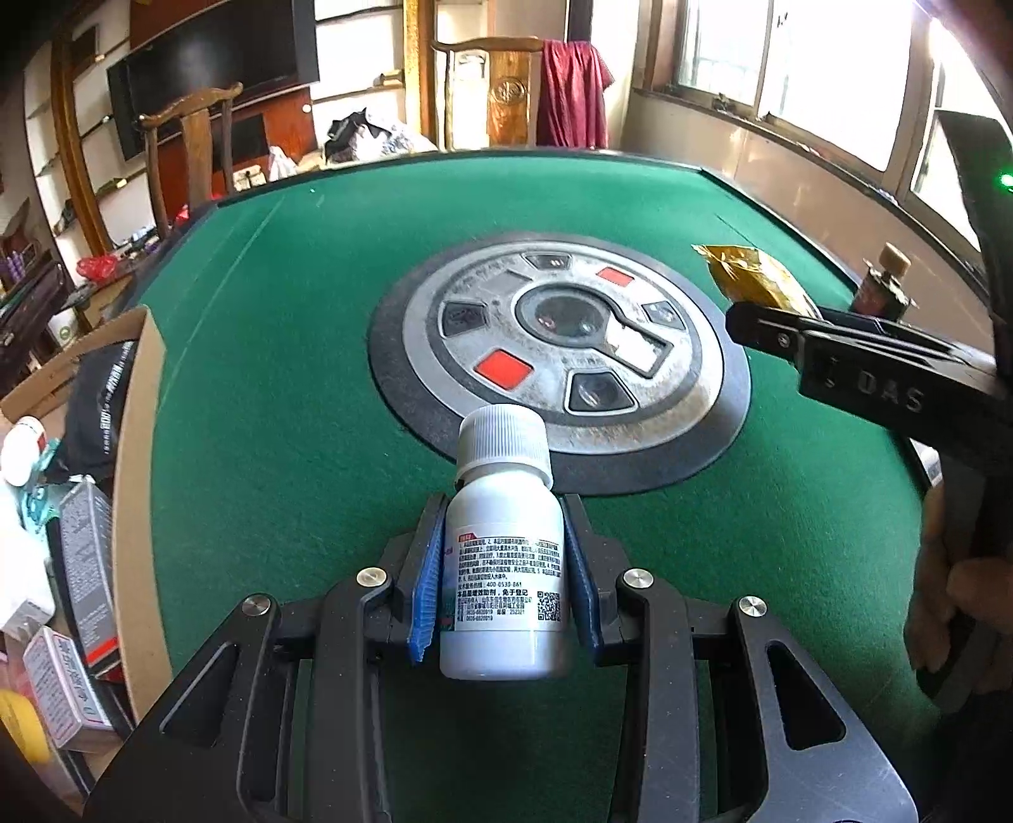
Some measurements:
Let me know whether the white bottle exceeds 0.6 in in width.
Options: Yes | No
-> Yes
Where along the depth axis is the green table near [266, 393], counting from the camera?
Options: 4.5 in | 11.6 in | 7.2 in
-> 7.2 in
